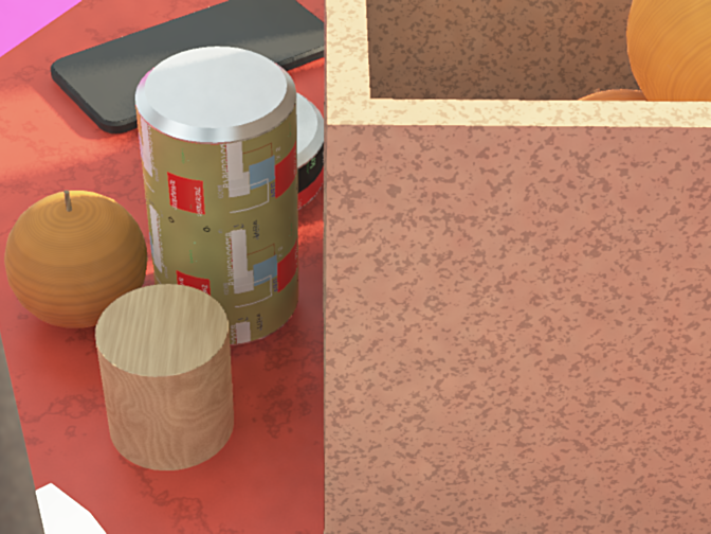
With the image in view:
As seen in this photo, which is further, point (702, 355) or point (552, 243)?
point (702, 355)

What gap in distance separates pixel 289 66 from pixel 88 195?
0.206m

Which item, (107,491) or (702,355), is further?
(107,491)

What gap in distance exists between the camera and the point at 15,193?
27.99 inches

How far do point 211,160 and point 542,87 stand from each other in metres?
0.154

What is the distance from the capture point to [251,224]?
0.584 m

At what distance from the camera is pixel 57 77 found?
77.5 centimetres

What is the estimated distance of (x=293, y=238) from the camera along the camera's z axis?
615 millimetres

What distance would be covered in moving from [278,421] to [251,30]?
29.6 cm

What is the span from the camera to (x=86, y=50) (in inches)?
31.25

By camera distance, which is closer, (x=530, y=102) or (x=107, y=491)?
(x=530, y=102)

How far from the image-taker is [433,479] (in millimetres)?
495

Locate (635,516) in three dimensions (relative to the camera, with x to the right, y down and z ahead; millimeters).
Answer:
(104, 92, 512)

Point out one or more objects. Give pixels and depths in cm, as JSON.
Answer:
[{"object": "phone", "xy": [222, 23], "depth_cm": 81.7}, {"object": "cylinder", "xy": [166, 375], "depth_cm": 54.1}, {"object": "can", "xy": [223, 182], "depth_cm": 56.5}]

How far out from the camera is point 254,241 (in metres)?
0.591

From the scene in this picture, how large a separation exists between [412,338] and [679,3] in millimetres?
142

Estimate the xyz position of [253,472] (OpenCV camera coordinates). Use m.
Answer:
(-0.042, 0.085, 0.579)

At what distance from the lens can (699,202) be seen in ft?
1.351
